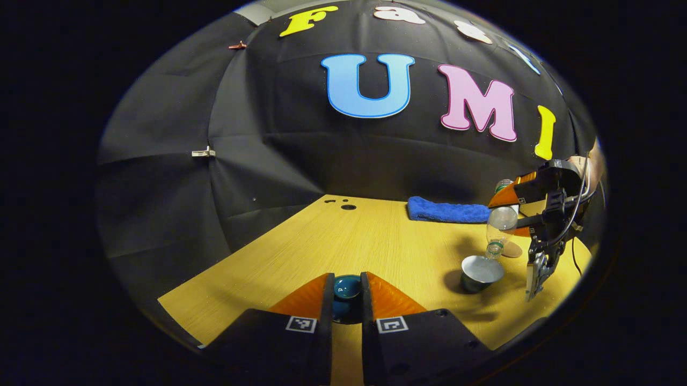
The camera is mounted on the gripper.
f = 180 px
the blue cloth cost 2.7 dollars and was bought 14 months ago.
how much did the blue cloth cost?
2.7 dollars
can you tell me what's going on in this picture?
it's a fisheye view from a gripper over a light wooden table, with another gripper at the right, a few items on the table, and colourful letters on a black backdrop.
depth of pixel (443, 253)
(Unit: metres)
0.310m.
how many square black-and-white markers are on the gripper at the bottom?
there are two of them.
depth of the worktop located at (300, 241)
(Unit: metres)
0.362m.
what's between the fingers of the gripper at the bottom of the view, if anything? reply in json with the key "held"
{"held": "a teal round object, maybe a cup"}
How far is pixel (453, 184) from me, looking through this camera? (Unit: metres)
0.564m.
